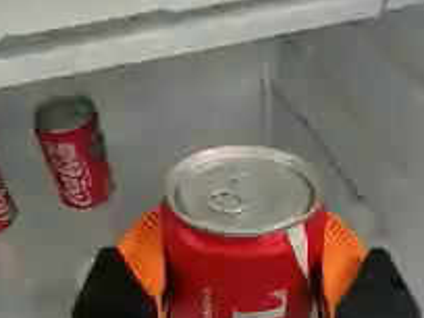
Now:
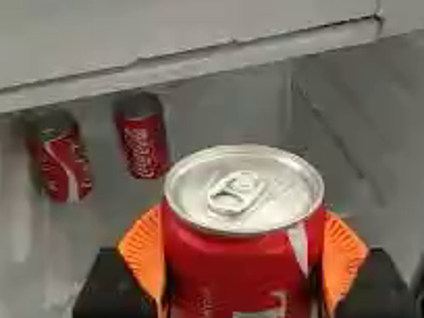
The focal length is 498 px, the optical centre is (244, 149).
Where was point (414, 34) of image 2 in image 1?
out of view
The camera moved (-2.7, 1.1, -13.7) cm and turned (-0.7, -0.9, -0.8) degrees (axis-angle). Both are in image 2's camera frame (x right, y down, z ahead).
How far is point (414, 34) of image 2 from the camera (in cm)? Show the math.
In image 1: out of view, so can't triangulate
Depth by eye: about 45.8 cm
